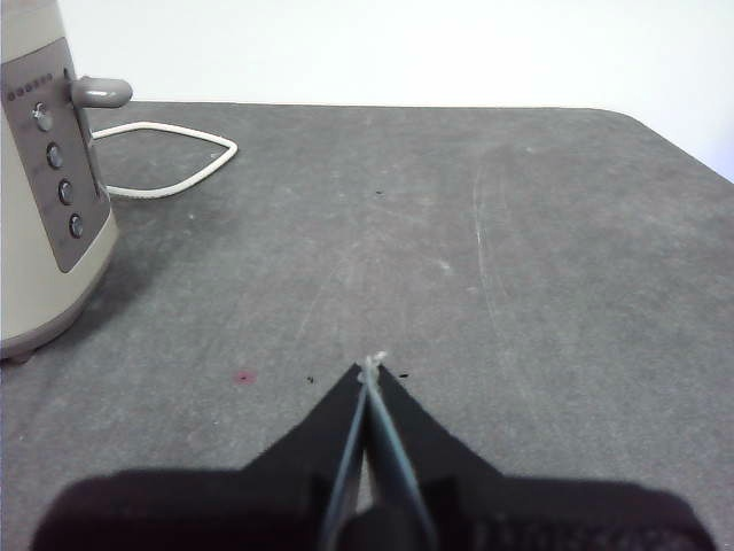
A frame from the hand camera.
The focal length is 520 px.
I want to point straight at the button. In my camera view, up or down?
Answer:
Up
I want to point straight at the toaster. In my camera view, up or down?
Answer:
Up
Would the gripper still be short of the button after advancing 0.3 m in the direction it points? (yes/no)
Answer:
No
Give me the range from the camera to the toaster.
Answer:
0.266 m
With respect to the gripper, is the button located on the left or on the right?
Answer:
Left
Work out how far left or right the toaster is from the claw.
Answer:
Left by 0.169 m
